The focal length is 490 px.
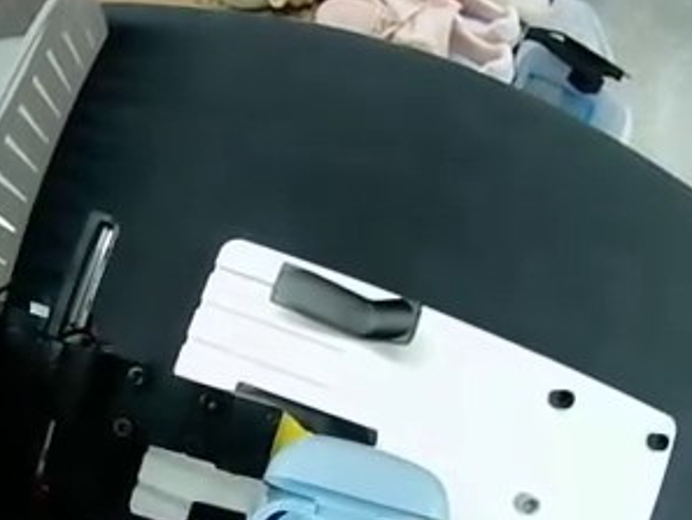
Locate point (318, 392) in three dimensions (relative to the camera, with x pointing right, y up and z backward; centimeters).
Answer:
(-1.4, -6.6, -23.9)

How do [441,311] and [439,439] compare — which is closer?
[439,439]

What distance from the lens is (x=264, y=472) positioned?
0.383 ft

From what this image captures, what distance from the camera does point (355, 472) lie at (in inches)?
4.18

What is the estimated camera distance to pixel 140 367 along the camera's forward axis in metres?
0.12

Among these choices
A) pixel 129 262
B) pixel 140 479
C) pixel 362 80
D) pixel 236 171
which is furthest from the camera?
pixel 362 80

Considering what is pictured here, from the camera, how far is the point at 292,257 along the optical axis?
260 millimetres

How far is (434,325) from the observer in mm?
254

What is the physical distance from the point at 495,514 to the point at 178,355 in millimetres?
191

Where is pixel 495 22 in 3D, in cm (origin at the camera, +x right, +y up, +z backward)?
(18.4, 30.2, -54.0)

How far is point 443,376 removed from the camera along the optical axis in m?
0.25

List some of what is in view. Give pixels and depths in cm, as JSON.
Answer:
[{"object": "case", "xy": [348, 495], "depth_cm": 10.5}]

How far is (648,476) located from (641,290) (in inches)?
4.69

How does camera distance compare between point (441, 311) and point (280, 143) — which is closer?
point (441, 311)

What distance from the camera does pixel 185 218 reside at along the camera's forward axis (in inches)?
10.58

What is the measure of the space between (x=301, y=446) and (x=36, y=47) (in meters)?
0.25

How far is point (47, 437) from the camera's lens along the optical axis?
103 millimetres

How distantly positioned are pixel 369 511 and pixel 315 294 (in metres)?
0.14
